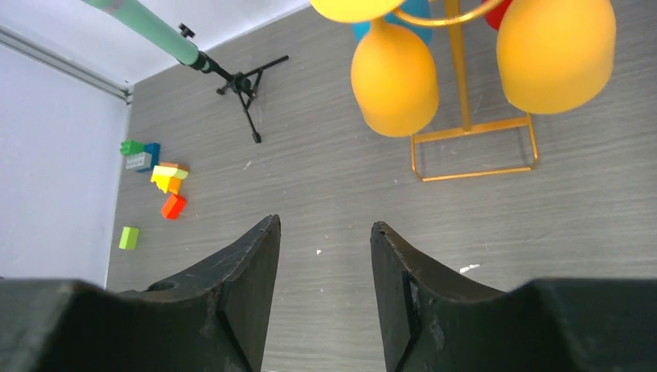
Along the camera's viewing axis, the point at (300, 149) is 0.625 m out.
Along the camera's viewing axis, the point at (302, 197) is 0.599 m out.
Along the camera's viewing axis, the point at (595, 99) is 0.428 m out.
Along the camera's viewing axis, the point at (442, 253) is 0.471 m out.
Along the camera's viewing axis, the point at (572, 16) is 0.221 m out.
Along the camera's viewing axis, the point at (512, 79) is 0.273 m out.
